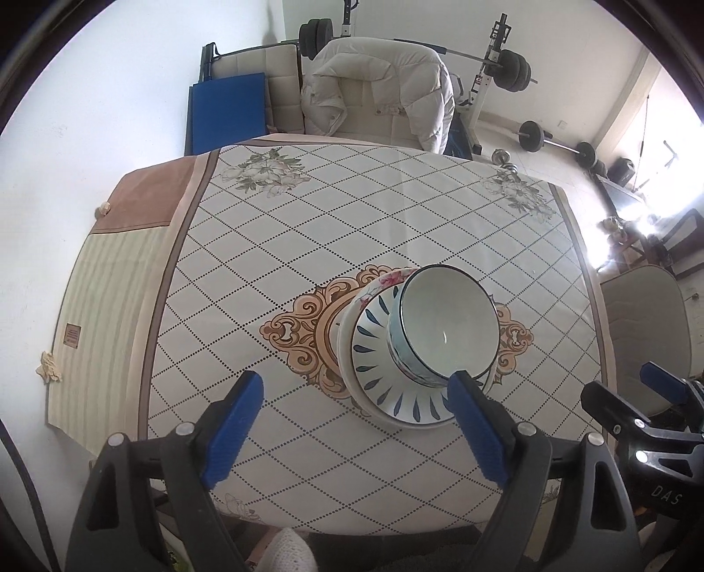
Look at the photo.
Along the camera's depth axis, how much farther is the spot at pixel (469, 156) than the spot at pixel (478, 490)? (Unit: meters) Digits only.
1.07
Report the depth value at the spot at pixel (223, 199). (Unit: meters) Digits only.
0.44
How far does the camera sit from the spot at pixel (423, 214)? (Unit: meters) Digits only.
0.43
Give the depth of the spot at pixel (470, 200) relative to the camera. (Unit: meters) Digits only.
0.45
Let me know the depth of the spot at pixel (301, 236). (Unit: meters) Digits only.
0.41
